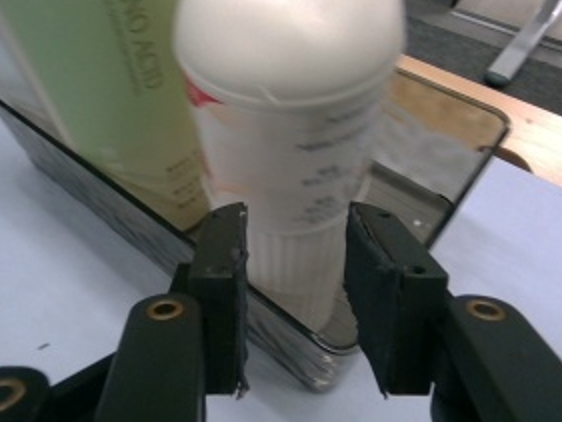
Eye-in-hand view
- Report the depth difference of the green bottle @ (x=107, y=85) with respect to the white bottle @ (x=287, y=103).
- 6.9 centimeters
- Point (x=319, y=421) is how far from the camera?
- 21.1 centimeters
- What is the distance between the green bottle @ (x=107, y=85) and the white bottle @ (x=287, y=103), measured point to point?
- 10.1 centimeters
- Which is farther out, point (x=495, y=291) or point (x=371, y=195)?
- Point (x=371, y=195)
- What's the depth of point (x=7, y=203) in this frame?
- 28.3 centimeters
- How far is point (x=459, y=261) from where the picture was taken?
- 26.0 centimeters
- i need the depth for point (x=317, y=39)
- 9.4 centimeters
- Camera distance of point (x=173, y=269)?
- 23.5 centimeters
